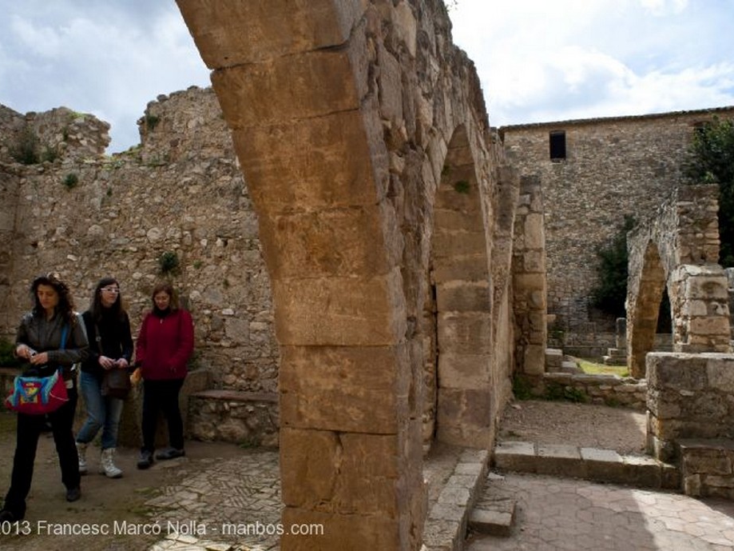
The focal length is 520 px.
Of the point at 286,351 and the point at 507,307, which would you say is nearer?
the point at 286,351

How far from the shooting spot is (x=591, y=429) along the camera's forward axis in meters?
6.68

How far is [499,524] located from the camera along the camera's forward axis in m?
3.90

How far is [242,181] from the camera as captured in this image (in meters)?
6.23

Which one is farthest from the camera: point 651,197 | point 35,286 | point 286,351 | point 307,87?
point 651,197

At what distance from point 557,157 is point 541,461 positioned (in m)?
19.4

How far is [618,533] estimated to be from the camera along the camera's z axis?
12.9ft

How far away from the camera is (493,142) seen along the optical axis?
21.3ft

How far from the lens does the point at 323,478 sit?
243 centimetres

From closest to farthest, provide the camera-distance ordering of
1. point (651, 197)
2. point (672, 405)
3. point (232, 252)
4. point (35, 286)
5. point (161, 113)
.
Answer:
1. point (35, 286)
2. point (672, 405)
3. point (232, 252)
4. point (161, 113)
5. point (651, 197)

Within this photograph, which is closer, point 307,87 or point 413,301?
point 307,87

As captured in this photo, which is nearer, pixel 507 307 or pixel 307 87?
pixel 307 87

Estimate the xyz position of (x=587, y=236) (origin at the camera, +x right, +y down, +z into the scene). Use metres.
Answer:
(9.09, -1.62, 21.47)

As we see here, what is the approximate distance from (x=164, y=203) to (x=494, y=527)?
533 cm

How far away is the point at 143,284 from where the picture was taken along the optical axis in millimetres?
6687

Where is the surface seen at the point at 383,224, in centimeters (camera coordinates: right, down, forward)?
(7, -22, 222)

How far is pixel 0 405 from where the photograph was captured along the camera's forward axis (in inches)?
271

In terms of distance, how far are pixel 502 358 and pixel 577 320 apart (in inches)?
588

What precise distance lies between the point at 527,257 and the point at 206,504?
6.74 meters

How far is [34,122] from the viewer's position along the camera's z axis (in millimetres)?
8252

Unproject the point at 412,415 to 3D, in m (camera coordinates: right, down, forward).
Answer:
(0.23, 0.71, 2.62)

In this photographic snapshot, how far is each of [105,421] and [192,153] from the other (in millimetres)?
3673

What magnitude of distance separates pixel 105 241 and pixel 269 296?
2720 mm
